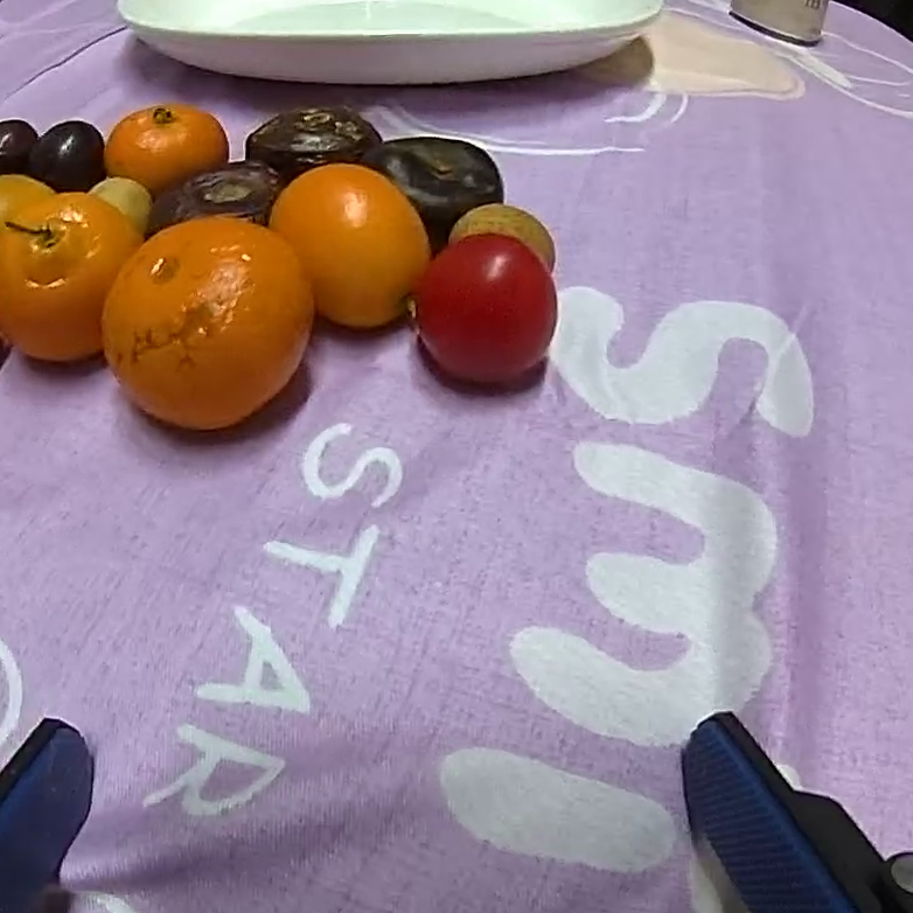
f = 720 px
(1) Given the red tomato @ 488,293 and the white oval plate, return the one farther from the camera.
a: the red tomato
b: the white oval plate
Solution: b
(2) Measure the width of the red tomato @ 488,293 from the image.
a: 118 millimetres
b: 29 millimetres
c: 15 millimetres
d: 59 millimetres
Solution: b
